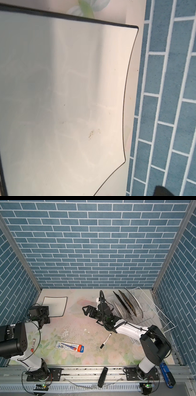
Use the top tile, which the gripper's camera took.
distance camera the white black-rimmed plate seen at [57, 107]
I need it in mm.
150 mm
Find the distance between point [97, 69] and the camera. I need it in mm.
207 mm
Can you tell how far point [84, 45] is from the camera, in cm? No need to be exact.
17 cm
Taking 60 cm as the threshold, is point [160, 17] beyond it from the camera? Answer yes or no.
No
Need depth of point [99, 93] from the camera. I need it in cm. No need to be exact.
22 cm
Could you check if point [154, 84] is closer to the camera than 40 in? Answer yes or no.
Yes
